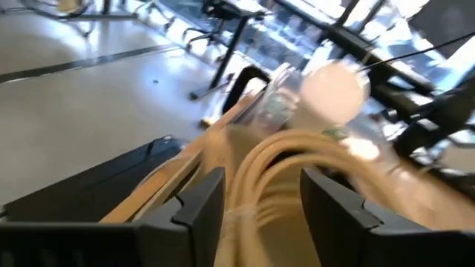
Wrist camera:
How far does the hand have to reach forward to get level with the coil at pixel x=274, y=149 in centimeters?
About 6.2 centimetres, forward only.
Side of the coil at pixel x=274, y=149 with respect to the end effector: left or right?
Pretty sure it's right.
